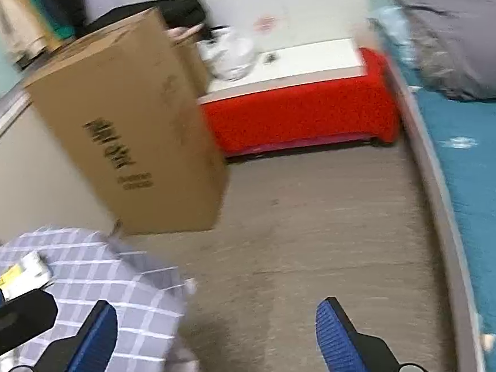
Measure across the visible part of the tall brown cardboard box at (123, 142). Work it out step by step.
Actual size ≈ 52.0 cm
Edge pixels: (77, 164), (199, 108)
Apparent size = sqrt((199 - 77)^2 + (164 - 108)^2) = 134 px
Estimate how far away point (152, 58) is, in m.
1.063
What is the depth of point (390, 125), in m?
1.309
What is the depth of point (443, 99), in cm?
87.0
